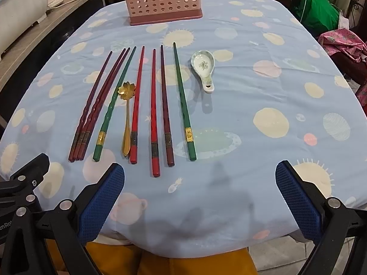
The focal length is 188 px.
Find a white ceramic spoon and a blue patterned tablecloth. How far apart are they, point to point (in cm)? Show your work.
White ceramic spoon: at (204, 68), depth ≈ 28.7 cm
Blue patterned tablecloth: at (275, 78), depth ≈ 27.5 cm
Offset across the image ≈ 11.3 cm
Depth offset = 28.7 - 27.5 = 1.2 cm
Total distance = √(offset across the image² + depth offset²) = √(11.3² + 1.2²) = 11.4 cm
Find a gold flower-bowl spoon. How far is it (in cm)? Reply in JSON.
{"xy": [126, 115], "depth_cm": 23.9}
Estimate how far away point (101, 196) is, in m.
0.077
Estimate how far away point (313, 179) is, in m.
0.175
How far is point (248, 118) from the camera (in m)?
0.231
